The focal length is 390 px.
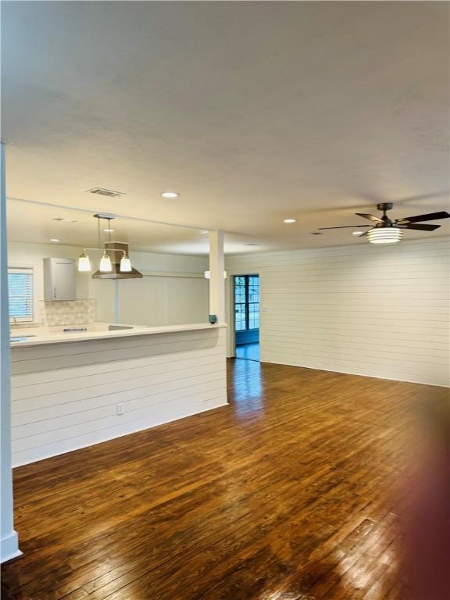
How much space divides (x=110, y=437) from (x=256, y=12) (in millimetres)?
4163

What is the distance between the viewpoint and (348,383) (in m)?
6.96

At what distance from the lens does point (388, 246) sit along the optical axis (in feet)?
23.5

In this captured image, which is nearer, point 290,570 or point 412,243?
point 290,570

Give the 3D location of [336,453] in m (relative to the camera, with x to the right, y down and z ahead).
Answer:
(1.12, 1.55, 3.89)

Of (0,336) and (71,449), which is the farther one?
(71,449)

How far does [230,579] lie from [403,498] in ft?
5.32

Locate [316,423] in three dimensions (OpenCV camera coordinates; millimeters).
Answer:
(1129, 1535, 4781)

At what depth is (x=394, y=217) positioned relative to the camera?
4.96 m

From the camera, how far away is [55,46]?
1.46 metres

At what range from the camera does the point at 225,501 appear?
2.99 meters

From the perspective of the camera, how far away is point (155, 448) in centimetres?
407

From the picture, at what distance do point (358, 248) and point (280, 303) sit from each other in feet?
7.27

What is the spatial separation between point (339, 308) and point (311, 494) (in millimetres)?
5315

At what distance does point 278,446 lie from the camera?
406 centimetres

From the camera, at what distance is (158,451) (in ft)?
13.1

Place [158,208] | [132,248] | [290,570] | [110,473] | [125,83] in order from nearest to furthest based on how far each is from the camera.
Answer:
[125,83]
[290,570]
[110,473]
[158,208]
[132,248]

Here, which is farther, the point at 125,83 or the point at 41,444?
the point at 41,444

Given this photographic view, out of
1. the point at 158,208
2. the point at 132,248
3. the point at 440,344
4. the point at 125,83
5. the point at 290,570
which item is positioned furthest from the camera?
the point at 132,248

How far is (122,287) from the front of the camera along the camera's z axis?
816cm

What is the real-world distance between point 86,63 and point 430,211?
4284 mm

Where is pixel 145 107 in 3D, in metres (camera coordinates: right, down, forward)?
(-0.40, -0.97, 1.94)

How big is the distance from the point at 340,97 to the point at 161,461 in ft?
11.1
